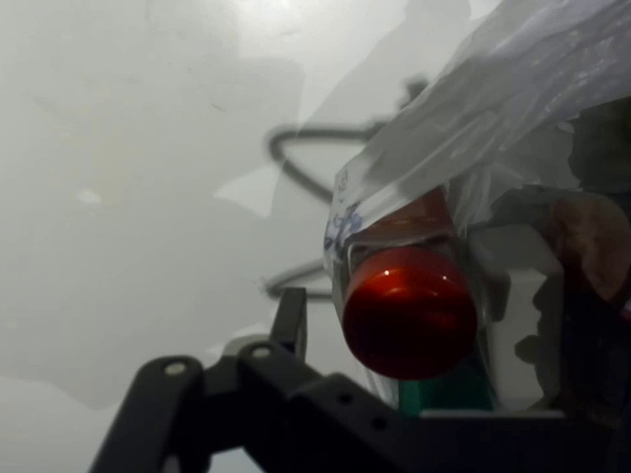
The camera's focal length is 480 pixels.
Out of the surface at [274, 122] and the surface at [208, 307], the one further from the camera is the surface at [208, 307].
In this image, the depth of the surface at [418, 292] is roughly 14 centimetres.
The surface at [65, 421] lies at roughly 35 centimetres from the camera.
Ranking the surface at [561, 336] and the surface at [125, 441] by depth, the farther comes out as the surface at [561, 336].
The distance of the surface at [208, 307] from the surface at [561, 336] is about 20 centimetres.
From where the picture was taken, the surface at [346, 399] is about 9 centimetres away.
